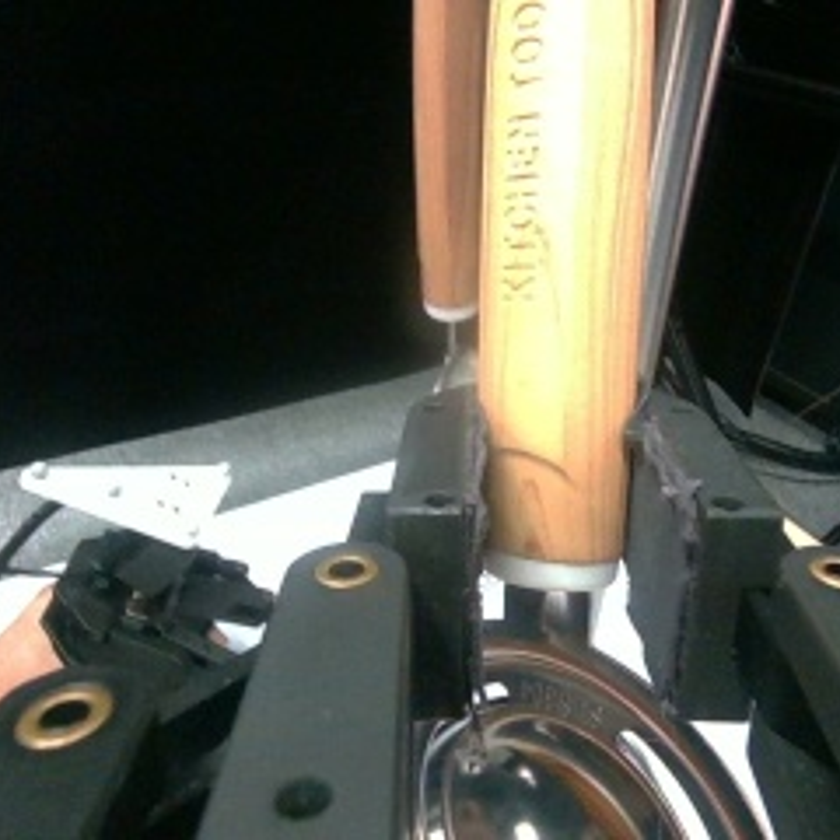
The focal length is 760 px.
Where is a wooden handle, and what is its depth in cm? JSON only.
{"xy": [572, 47], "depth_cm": 9.1}
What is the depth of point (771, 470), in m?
1.68
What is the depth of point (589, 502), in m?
0.10
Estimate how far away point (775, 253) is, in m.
1.52
